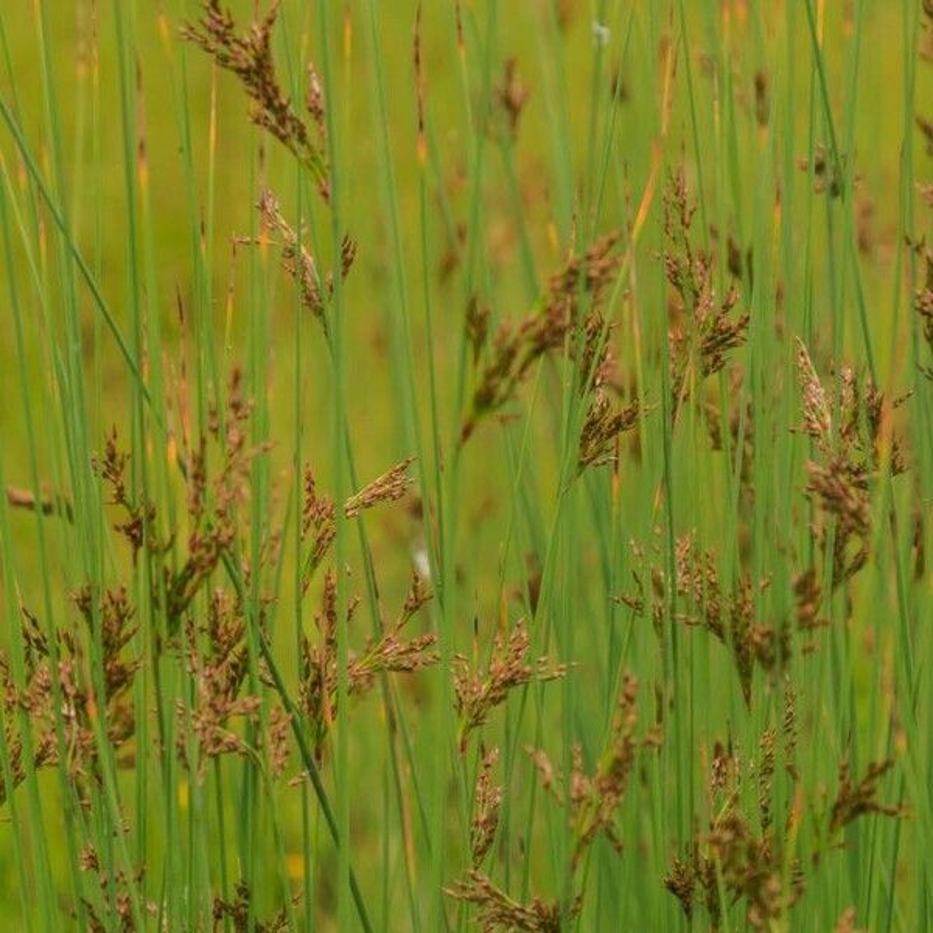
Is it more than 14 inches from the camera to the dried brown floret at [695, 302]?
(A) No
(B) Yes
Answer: (B) Yes
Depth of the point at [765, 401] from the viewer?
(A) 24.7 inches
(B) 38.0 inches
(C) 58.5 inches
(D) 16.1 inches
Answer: (B) 38.0 inches
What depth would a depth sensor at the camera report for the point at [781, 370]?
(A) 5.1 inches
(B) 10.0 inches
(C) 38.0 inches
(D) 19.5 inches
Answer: (C) 38.0 inches
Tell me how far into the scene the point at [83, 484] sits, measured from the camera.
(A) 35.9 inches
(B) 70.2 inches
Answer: (A) 35.9 inches
